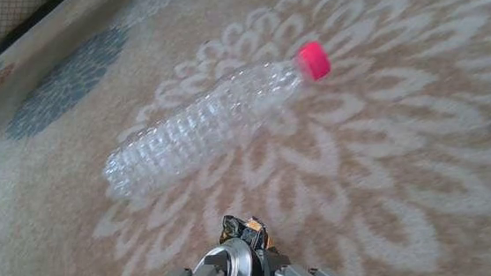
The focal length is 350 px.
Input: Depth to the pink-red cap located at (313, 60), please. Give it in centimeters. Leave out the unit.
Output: 29.6
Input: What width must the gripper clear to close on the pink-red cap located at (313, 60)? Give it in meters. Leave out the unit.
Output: 0.024
